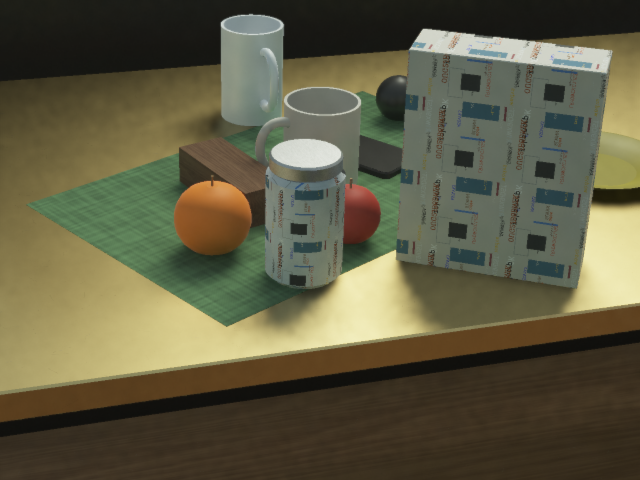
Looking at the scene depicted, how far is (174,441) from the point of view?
200.9 cm

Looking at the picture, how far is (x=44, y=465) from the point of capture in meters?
1.948

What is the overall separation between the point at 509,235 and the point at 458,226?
0.156 feet

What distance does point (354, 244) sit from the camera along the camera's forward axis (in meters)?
1.268

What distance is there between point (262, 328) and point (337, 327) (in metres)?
0.065

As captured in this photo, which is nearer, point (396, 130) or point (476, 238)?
point (476, 238)

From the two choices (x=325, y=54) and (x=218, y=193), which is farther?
(x=325, y=54)

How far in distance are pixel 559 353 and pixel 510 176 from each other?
1.144 m

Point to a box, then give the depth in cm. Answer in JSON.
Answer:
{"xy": [500, 155], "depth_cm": 116.3}

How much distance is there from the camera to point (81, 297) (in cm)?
116.5

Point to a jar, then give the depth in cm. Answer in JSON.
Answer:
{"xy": [304, 213], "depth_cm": 114.5}

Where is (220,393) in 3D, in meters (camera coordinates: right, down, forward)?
(-0.160, 0.246, 2.089)

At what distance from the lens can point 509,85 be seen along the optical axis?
44.56 inches

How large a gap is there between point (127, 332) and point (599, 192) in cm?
55.3

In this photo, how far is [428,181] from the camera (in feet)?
3.919

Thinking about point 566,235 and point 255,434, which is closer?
point 566,235

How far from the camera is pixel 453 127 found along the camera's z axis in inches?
45.82

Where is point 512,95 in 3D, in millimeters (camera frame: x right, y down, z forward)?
(168, -126, 1135)

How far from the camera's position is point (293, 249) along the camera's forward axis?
116.3 cm
